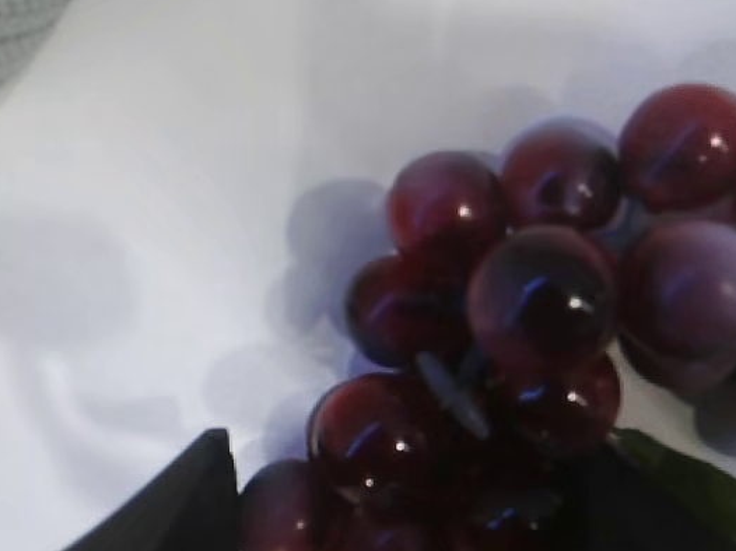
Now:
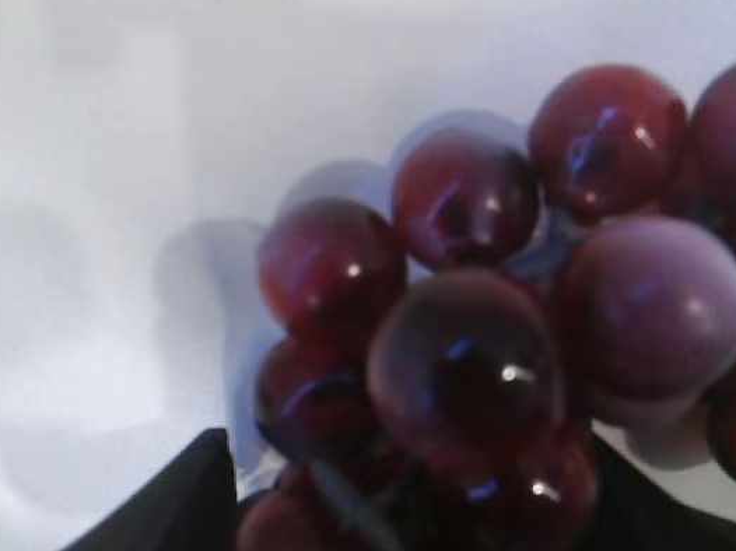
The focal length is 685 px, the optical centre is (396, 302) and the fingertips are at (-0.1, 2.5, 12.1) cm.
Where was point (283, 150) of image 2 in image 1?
[404, 134]
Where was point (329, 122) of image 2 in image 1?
[445, 116]
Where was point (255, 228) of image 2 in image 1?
[377, 190]
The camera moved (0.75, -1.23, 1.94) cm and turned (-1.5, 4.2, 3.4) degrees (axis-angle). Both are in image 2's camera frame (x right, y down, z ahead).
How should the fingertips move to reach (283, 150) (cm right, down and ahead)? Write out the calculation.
Match in image 1: (404, 134)
Lens distortion: small
With the camera's turn undone = (404, 134) rotated by (1.5, -4.2, -3.4) degrees = (343, 116)
Disparity in x = 343 - 283 = 60 px
Pixels from centre = 343 - 396 = -53 px
Depth = (focal length * move right - pixels from centre * move ahead) / disparity = (685 * 0.75 - (-53) * 1.94) / 60 = (513.75 - (-102.82)) / 60 = 616.57 / 60 = 10.3 cm
Right of the camera = (x - centre x) * depth / focal length = (283 - 396) * 10.3 / 685 = -1.7 cm
Down from the camera = (y - centre y) * depth / focal length = (150 - 302) * 10.3 / 685 = -2.3 cm
Offset = (right, down, depth) - fingertips = (-1.7, -2.3, 10.3) - (-0.1, 2.5, 12.1) = (-1.6, -4.8, -1.8) cm
Between the fingers? no
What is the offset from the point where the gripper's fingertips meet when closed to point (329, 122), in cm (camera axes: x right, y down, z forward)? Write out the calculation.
Match in image 1: (445, 116)
Lens distortion: small
With the camera's turn undone = (445, 116) rotated by (1.5, -4.2, -3.4) degrees = (383, 96)
Disparity in x = 383 - 329 = 54 px
Pixels from centre = 383 - 396 = -13 px
Depth = (focal length * move right - pixels from centre * move ahead) / disparity = (685 * 0.75 - (-13) * 1.94) / 54 = (513.75 - (-25.22)) / 54 = 538.97 / 54 = 10.0 cm
Right of the camera = (x - centre x) * depth / focal length = (329 - 396) * 10.0 / 685 = -1.0 cm
Down from the camera = (y - centre y) * depth / focal length = (122 - 302) * 10.0 / 685 = -2.6 cm
Offset = (right, down, depth) - fingertips = (-1.0, -2.6, 10.0) - (-0.1, 2.5, 12.1) = (-0.9, -5.1, -2.1) cm
Between the fingers? no
